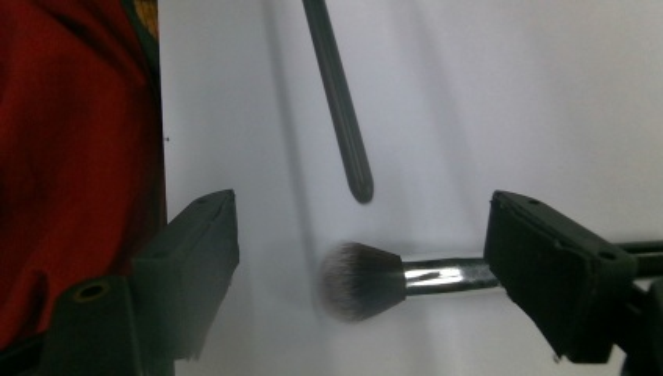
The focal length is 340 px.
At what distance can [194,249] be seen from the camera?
0.07 m

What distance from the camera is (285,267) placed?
0.546 ft

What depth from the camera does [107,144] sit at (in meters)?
0.20

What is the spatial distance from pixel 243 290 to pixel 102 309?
0.373 ft

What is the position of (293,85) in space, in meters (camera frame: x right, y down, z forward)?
(-0.019, -0.052, 0.173)

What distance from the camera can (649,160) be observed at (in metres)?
0.16

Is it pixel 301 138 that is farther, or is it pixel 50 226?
pixel 50 226

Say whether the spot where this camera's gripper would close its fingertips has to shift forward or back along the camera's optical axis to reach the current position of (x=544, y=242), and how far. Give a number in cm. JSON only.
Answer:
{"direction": "back", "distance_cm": 3.9}

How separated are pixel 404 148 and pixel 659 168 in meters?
0.12

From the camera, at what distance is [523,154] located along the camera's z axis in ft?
0.54

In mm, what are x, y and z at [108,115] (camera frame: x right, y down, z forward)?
(-134, -43, 204)

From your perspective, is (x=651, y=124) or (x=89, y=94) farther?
(x=89, y=94)

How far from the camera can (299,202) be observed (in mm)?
168

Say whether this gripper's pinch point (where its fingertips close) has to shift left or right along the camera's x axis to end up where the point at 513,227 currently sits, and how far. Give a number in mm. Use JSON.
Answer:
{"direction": "right", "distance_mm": 37}

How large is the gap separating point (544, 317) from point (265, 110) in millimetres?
144

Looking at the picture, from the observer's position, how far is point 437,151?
0.17 meters

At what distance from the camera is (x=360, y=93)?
0.17m

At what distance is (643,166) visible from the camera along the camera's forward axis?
0.522 ft

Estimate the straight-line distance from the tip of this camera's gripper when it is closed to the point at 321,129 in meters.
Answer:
0.07

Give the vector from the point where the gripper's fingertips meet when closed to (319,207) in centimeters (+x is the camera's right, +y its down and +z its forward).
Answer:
(-1.4, 0.3, 5.5)

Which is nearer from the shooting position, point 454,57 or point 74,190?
point 454,57

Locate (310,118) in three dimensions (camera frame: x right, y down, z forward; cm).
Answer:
(-1.0, -3.5, 17.1)

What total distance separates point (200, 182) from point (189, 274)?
0.364 feet

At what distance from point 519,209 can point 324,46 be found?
0.418 feet

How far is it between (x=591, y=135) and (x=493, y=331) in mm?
105
